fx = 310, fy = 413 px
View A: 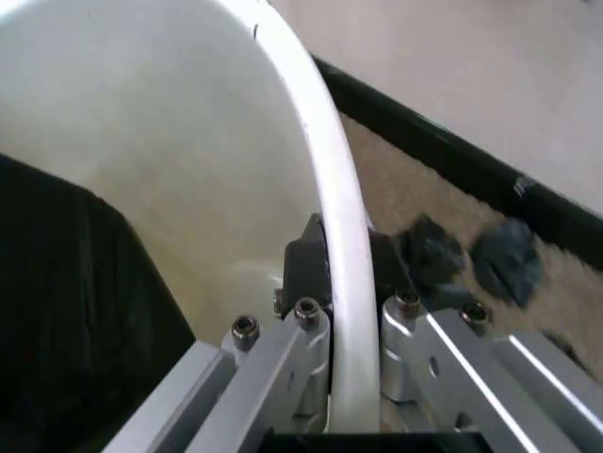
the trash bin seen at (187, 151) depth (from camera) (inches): 7.3
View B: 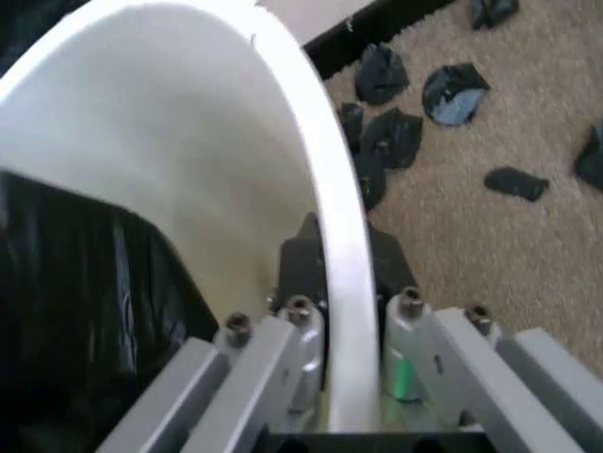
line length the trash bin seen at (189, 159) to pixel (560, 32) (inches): 15.9
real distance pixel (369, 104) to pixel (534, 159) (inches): 7.5
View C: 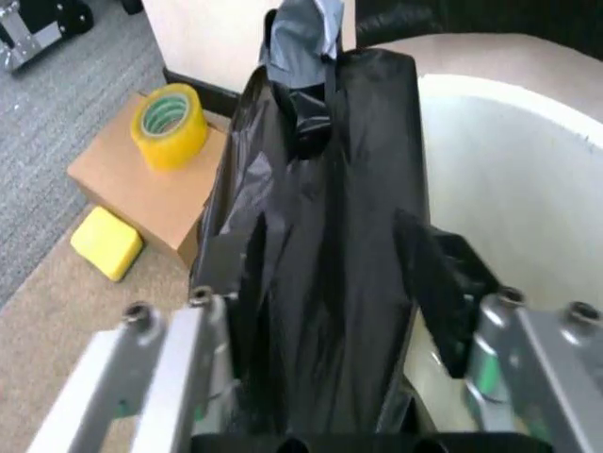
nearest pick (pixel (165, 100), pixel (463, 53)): pixel (463, 53)
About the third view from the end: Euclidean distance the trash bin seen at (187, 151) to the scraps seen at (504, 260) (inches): 13.0
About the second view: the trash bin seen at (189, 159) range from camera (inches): 7.5
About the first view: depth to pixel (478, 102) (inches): 10.6
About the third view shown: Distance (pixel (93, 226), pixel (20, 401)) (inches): 8.1
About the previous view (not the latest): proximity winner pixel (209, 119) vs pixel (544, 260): pixel (209, 119)
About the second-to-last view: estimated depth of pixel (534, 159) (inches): 12.4
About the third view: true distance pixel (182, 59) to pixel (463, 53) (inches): 21.1
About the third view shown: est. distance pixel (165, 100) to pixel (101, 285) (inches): 10.1
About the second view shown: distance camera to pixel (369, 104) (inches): 16.1
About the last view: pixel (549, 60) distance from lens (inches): 12.0
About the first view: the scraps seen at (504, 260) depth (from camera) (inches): 13.0
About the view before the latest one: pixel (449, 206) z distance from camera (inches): 13.3
